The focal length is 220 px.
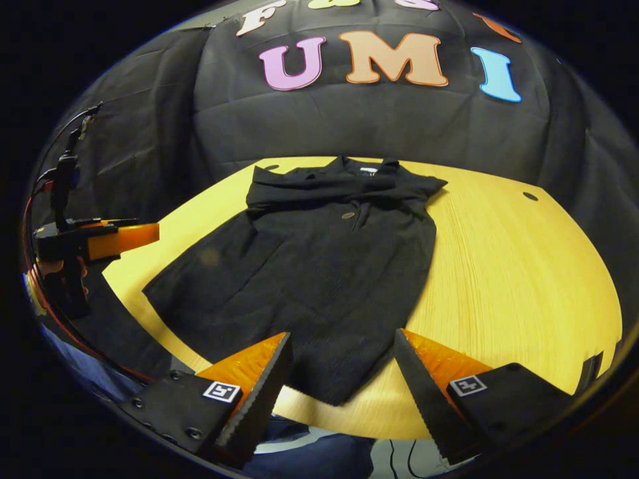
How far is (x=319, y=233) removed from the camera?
0.33 meters

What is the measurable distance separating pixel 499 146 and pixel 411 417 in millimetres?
873

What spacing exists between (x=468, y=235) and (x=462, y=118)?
574mm

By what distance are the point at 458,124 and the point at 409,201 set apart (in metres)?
0.52

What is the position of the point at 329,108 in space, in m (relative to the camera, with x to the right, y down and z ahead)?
(0.027, -0.554, 0.682)

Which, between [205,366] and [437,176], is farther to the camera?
[437,176]

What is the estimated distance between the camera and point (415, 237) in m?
0.29

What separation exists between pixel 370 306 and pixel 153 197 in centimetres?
102.0

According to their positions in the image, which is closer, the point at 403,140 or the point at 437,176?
the point at 437,176

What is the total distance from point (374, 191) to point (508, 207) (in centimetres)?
32.6

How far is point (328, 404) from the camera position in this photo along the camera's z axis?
128 mm

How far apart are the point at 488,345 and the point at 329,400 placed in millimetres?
161

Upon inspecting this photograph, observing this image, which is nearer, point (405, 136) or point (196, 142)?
point (405, 136)

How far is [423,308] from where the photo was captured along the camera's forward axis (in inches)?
7.81

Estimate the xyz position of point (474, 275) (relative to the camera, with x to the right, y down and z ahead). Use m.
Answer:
(0.192, 0.045, 0.221)

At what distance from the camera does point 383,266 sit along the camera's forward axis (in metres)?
0.25

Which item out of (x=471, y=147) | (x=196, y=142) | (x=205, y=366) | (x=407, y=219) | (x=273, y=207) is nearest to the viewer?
(x=205, y=366)

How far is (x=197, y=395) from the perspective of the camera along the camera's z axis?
0.05m

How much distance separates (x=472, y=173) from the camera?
553mm

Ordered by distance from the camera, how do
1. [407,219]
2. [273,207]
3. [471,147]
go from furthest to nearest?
1. [471,147]
2. [273,207]
3. [407,219]

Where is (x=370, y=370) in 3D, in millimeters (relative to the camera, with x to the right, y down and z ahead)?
(41, 124, 149)

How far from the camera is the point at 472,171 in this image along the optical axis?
0.57 meters

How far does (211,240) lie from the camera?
13.55 inches
